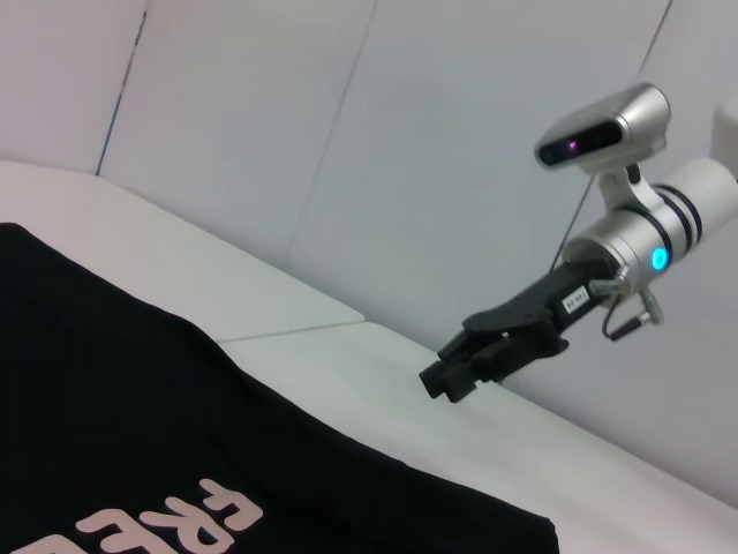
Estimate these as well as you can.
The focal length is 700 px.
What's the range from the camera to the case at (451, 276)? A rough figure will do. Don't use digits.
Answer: Case not found
Locate a white wall with one point.
Answer: (404, 139)
